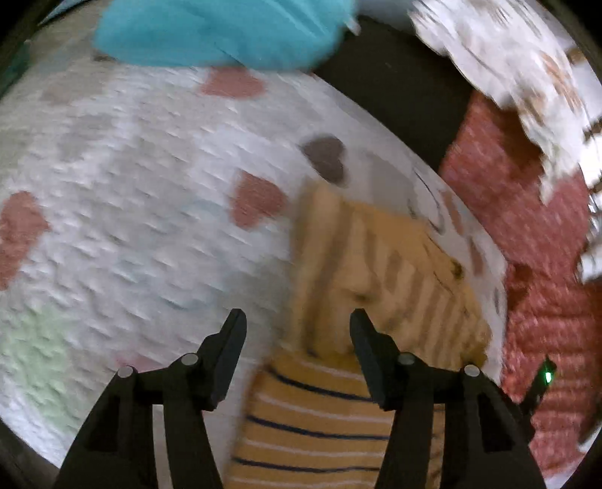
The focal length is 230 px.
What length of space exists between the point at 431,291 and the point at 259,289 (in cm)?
23.4

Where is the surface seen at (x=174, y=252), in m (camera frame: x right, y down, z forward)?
(-0.106, 0.006, 0.174)

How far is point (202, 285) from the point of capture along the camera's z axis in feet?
0.583

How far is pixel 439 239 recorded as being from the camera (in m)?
0.360

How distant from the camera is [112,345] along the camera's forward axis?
12.0 centimetres

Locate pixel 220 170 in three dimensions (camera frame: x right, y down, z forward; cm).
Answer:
(-8.2, -7.6, 21.9)

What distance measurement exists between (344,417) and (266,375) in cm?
9.0

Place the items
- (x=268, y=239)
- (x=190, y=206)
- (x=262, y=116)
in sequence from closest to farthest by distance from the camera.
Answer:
(x=190, y=206)
(x=268, y=239)
(x=262, y=116)

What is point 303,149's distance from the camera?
11.08 inches

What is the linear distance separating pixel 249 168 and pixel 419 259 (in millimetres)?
234

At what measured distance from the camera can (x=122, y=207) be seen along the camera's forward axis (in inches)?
6.20

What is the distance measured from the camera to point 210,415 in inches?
5.43

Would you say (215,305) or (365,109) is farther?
(365,109)

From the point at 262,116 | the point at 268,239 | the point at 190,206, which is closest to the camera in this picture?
the point at 190,206

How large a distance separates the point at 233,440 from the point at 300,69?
19.13 inches

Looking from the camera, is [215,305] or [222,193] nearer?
[215,305]

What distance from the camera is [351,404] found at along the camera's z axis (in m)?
0.179

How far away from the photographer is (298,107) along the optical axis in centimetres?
30.3

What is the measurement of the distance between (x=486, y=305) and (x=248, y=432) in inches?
22.33

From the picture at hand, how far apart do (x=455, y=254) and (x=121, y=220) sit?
510mm

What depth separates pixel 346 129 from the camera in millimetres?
338

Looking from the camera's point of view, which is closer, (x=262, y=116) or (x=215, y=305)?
(x=215, y=305)

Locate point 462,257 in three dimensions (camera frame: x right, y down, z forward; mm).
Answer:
(330, 23, 393)
